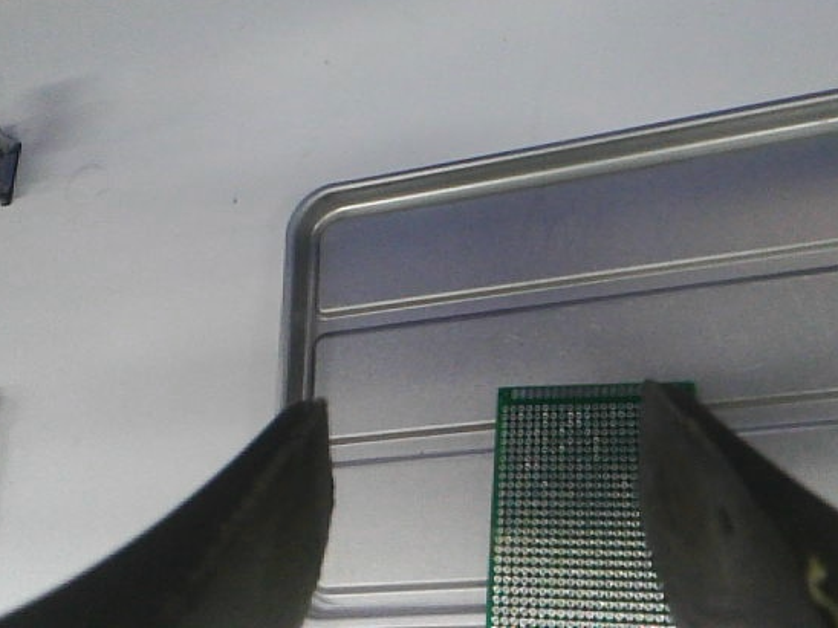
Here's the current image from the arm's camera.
**The circuit board located at (578, 508) is how far from the camera? No need to be exact. Tell me briefly.**
Looks like 21 centimeters.

**The tray located at (444, 223) — how far ahead of the fingertips along the approach axis? No need to be exact. Tell me briefly.**
About 15 centimeters along the axis.

**My hand camera: how far up or down to the circuit board located at (578, 508) from my aim? No need to be exact. Answer in a sentence.**
Moving 7 centimeters down aligns it.

**Could you tell me how far to the left or right the tray located at (444, 223) is from the fingers? No need to be exact. Answer in a sentence.**
I'd say 1 centimeter to the left.

